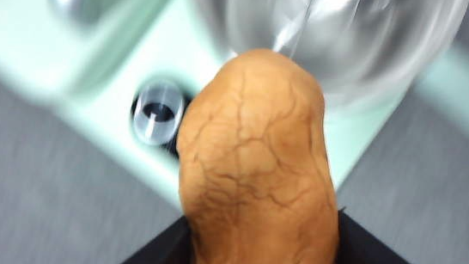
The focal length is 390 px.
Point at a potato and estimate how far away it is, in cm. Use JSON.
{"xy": [260, 186], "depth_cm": 10.6}
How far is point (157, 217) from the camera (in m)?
0.340
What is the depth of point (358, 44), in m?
0.249
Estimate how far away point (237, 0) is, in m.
0.249
